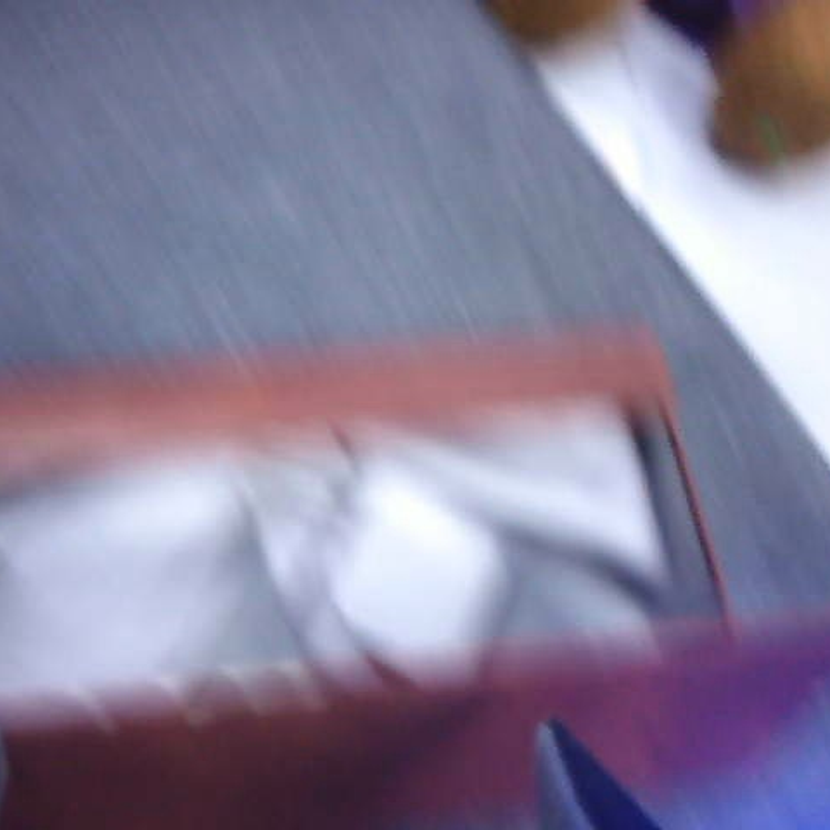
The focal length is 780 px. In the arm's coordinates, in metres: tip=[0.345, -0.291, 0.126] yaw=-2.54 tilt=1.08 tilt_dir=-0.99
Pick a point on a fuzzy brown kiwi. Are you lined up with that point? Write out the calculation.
Fuzzy brown kiwi: pixel (798, 73)
Going straight down, the gripper lands at: (274, 807)
Offset right in the picture ≈ 0.169 m
Offset up in the picture ≈ 0.239 m
Picture right, in the arm's axes = (cos(yaw), sin(yaw)) = (cos(-2.54), sin(-2.54)) = (-0.824, -0.566)
Picture up, in the arm's axes = (-sin(yaw), cos(yaw)) = (0.566, -0.824)
Move = offset right × picture right + offset up × picture up = 0.169 × (-0.824, -0.566) + 0.239 × (0.566, -0.824) = (-0.004, -0.293) m
New position = tip + move = (0.345, -0.291) + (-0.004, -0.293) = (0.341, -0.584) m
Distance to move = √((-0.004)² + (-0.293)²) = 0.293 m
Lined up (within 0.02 m)? 0.293 ≥ 0.02, so no
